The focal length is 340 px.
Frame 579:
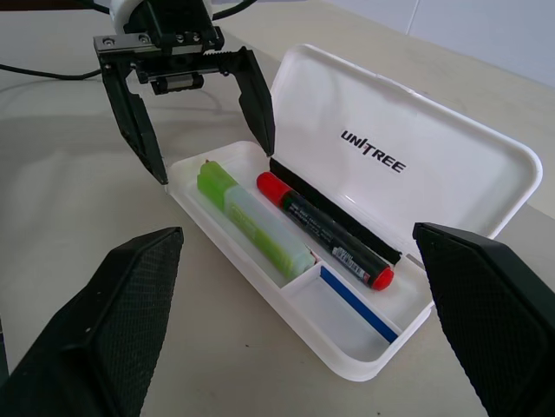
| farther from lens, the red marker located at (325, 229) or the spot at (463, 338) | the red marker located at (325, 229) |
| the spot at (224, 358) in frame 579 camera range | 0.179 m |
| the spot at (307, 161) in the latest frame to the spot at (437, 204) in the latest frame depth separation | 0.058 m |
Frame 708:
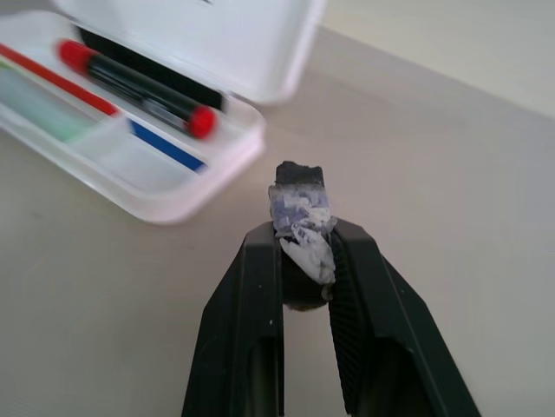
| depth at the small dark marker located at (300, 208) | 0.088 m |
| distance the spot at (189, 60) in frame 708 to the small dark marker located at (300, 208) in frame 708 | 0.165 m |
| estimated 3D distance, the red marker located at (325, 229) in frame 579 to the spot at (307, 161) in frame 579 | 0.060 m |
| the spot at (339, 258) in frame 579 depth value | 0.223 m |
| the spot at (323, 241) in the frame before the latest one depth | 0.230 m |
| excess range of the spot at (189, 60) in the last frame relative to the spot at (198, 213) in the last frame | 0.054 m |
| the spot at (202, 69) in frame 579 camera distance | 0.242 m |
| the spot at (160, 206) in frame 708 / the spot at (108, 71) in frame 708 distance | 0.117 m |
